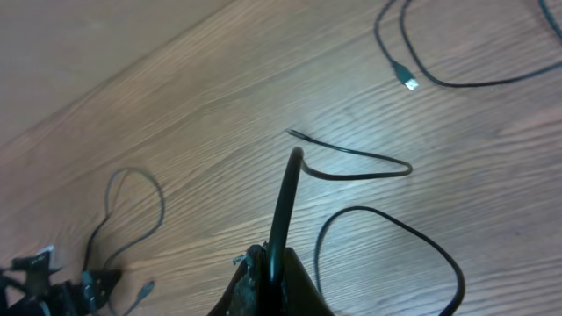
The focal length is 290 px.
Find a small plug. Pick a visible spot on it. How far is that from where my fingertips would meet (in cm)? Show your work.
Where the fingertips would meet: pixel (278, 261), depth ≈ 9.5 cm
Small plug: pixel (405, 75), depth ≈ 40.2 cm
Ahead = object depth - fingertip depth = 40.2 - 9.5 = 30.7 cm
Right of the fingertips ≈ 17.9 cm
Down from the fingertips ≈ -14.9 cm
Straight-line distance = √(ahead² + right² + down²) = √(30.7² + 17.9² + (-14.9)²) = 38.5 cm
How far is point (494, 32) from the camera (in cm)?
37.1
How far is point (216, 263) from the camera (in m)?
0.483
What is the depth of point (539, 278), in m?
0.339
